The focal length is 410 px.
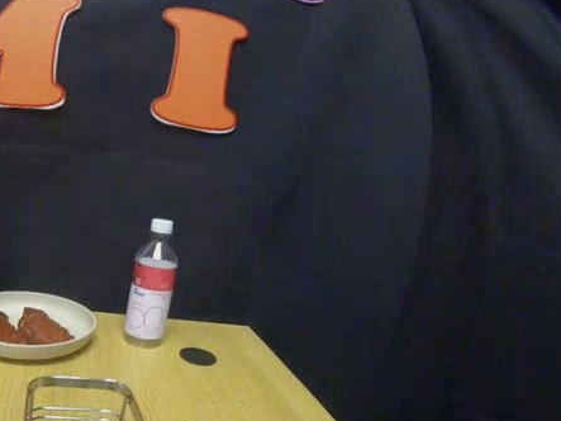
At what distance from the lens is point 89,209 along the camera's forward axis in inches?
24.89

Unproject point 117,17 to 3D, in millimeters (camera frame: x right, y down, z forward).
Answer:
(-226, -416, 643)

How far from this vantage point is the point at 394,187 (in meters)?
0.785

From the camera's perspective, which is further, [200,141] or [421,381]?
[200,141]

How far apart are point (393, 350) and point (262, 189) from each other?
1.269ft

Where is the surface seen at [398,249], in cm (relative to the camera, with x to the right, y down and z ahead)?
(22.2, 6.3, 75.0)

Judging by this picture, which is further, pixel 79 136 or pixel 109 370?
pixel 79 136

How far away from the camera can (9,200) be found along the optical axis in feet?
1.900

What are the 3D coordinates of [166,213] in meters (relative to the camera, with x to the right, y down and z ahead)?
(-0.190, 0.006, 0.683)

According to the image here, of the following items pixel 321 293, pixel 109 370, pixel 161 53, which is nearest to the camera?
pixel 109 370

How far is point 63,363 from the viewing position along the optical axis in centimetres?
37.7

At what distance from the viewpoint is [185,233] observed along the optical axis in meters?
0.697

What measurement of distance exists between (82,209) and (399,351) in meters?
0.603

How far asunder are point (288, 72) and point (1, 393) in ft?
2.446

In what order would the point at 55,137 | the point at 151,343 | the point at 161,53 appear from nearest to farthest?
the point at 151,343, the point at 55,137, the point at 161,53

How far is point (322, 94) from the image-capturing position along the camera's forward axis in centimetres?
78.8

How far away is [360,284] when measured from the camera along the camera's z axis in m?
0.788

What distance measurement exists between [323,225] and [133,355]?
18.27 inches

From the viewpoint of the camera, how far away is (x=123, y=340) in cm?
48.6

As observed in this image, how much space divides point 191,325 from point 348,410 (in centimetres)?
37.1

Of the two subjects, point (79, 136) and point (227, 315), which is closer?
point (79, 136)

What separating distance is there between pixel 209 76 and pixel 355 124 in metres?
0.292

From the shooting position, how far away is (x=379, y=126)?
828 mm
